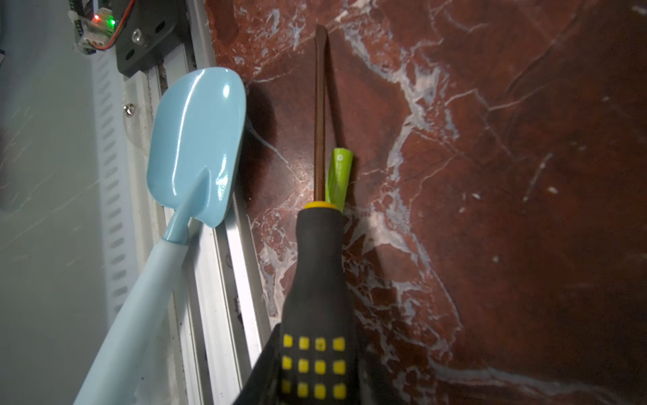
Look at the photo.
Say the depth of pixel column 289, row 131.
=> 128 millimeters
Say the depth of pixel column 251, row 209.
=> 132 millimeters
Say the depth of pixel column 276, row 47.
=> 138 millimeters
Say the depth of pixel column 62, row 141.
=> 220 millimeters
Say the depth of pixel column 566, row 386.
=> 76 millimeters
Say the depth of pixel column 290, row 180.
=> 125 millimeters
